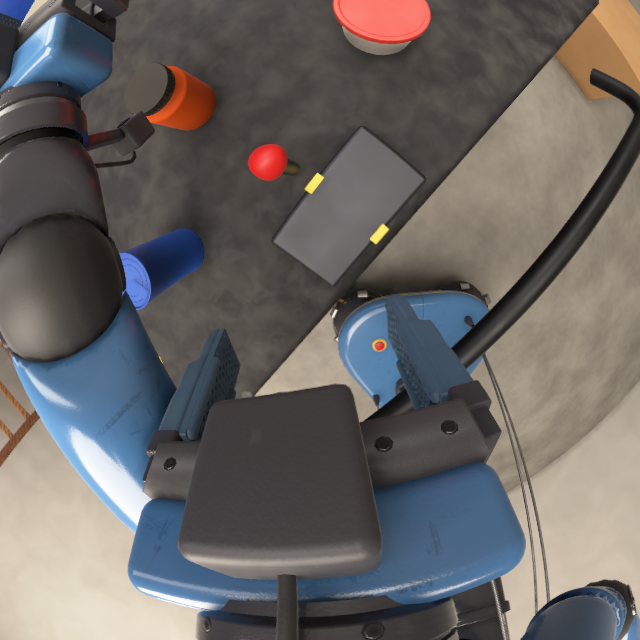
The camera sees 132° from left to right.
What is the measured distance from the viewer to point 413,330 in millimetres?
118

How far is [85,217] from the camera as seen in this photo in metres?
0.092

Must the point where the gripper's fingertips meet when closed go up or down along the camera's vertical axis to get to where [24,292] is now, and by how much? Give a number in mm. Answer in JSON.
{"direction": "up", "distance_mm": 18}

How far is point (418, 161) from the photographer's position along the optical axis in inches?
11.23

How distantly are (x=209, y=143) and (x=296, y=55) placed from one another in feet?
0.524

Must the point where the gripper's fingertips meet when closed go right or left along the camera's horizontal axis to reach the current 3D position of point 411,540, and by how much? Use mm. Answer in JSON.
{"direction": "right", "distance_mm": 25}

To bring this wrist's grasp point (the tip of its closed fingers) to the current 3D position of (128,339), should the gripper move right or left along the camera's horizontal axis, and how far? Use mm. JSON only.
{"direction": "left", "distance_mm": 79}

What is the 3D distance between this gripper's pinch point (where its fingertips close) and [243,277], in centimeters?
24.7

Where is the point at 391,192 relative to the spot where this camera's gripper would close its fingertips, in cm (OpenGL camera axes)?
(8.7, 15.2, -12.7)

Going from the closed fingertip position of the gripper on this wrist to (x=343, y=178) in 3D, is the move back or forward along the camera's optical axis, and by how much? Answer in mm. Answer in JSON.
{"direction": "forward", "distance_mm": 125}

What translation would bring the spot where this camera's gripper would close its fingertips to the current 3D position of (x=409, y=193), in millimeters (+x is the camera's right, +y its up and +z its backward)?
(108, 152, -126)

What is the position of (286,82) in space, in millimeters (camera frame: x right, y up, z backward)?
(-41, 287, -249)

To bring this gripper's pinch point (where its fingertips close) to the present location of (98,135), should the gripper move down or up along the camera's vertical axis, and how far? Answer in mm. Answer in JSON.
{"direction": "up", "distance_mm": 119}

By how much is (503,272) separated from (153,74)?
4.203ft

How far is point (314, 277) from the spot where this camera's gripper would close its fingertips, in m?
0.218

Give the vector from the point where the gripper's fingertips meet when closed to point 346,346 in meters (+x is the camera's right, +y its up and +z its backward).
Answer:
(0.095, -0.081, -0.764)

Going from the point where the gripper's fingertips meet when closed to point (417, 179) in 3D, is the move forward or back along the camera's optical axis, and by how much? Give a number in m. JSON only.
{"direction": "forward", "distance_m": 0.117}

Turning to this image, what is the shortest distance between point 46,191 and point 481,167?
3.882 feet

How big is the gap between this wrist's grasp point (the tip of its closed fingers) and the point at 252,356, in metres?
0.300

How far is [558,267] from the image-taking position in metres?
0.163
